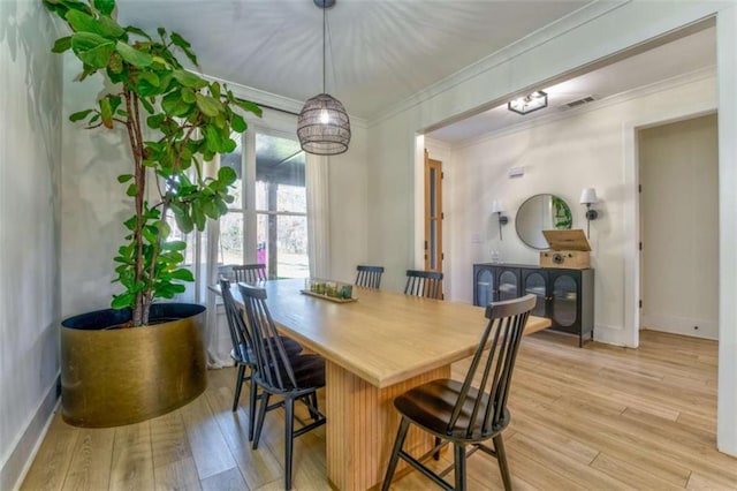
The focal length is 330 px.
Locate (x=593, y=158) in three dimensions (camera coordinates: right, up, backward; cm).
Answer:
(270, 104, -391)

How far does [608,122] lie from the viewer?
3.78 meters

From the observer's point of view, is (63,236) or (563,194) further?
(563,194)

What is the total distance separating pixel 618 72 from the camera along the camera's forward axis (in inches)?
125

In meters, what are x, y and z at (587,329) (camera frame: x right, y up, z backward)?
(2.51, -0.95, -3.72)

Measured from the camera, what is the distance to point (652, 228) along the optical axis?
4184 mm

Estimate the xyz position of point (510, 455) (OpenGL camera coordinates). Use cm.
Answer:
(78, -116, -179)

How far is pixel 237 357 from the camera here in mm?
2012

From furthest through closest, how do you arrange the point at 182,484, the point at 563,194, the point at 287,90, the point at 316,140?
the point at 563,194 → the point at 287,90 → the point at 316,140 → the point at 182,484

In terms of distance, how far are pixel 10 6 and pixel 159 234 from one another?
1.32m

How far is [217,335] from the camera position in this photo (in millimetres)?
3148

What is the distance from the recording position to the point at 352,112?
4.18m

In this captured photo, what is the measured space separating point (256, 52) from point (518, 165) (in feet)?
11.9

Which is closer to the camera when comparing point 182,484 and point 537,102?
point 182,484

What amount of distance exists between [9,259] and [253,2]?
2082mm

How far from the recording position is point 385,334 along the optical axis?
4.75ft

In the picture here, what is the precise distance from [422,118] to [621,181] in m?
2.37

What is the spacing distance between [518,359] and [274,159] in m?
3.39

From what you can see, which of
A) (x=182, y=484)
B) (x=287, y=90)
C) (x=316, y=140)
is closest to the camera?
(x=182, y=484)

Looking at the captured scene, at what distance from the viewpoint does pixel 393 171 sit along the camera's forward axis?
13.2 ft

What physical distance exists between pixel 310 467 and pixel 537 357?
2565 mm

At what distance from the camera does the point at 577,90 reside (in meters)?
3.55
